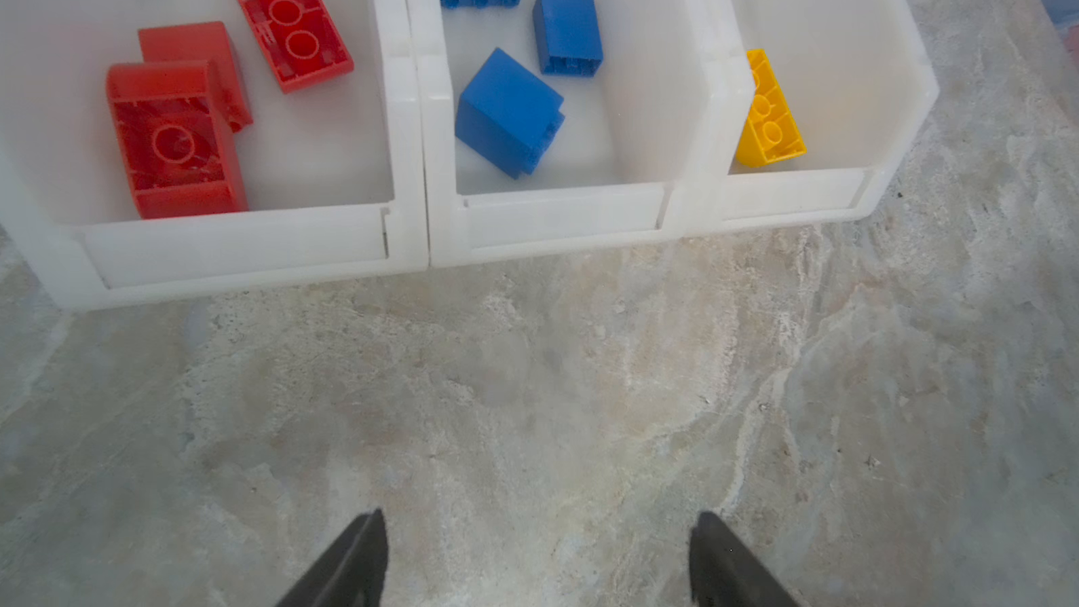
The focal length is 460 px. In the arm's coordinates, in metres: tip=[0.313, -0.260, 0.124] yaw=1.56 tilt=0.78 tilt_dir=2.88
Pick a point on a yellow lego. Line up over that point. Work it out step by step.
Yellow lego: pixel (771, 142)
Spot straight below the gripper: (470, 477)
Error right in the picture ≈ 0.159 m
Error up in the picture ≈ 0.161 m
Picture right, in the arm's axes = (cos(yaw), sin(yaw)) = (cos(1.56), sin(1.56)) = (0.011, 1.000)
Picture up, in the arm's axes = (-sin(yaw), cos(yaw)) = (-1.000, 0.011)
Move = error right * picture right + error up * picture up = 0.159 * (0.011, 1.000) + 0.161 * (-1.000, 0.011) = (-0.159, 0.161) m
Target = tip + move = (0.313, -0.260) + (-0.159, 0.161) = (0.154, -0.099) m
Distance to move = sqrt((-0.159)^2 + 0.161^2) = 0.226 m
Lined up already (within 0.02 m)? 0.226 >= 0.02, so no
